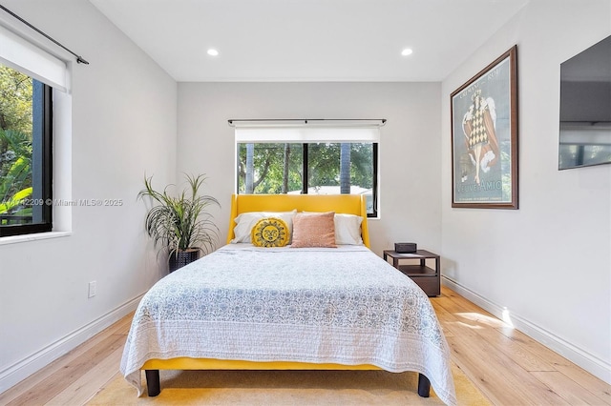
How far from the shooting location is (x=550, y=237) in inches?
81.0

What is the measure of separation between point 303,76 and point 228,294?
112 inches

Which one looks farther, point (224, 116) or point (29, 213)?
point (224, 116)

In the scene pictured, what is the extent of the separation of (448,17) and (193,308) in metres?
2.89

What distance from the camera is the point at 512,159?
2.41m

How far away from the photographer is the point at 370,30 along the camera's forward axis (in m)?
2.56

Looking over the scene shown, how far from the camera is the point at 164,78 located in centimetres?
338

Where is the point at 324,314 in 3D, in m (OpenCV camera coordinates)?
(0.10, 0.60, 1.54)

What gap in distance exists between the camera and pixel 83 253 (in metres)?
2.15

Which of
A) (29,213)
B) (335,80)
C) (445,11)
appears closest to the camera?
(29,213)

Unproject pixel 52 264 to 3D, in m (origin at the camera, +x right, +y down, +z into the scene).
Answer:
(-1.65, 0.40, 1.88)

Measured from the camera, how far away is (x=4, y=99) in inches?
67.5

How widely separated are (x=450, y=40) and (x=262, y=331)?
3.01 m

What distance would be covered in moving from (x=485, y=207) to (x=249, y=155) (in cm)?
276

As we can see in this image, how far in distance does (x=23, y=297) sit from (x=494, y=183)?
11.8 feet

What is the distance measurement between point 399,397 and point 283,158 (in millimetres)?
2902

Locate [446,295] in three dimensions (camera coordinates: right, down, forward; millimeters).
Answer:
(1538, 1017, 3154)

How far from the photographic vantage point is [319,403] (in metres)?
1.49

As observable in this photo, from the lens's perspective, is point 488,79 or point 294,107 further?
point 294,107

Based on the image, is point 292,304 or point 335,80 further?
point 335,80

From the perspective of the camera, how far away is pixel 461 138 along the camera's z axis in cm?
320

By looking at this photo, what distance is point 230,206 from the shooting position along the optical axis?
3.66 m

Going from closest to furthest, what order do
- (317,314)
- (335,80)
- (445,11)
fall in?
(317,314)
(445,11)
(335,80)
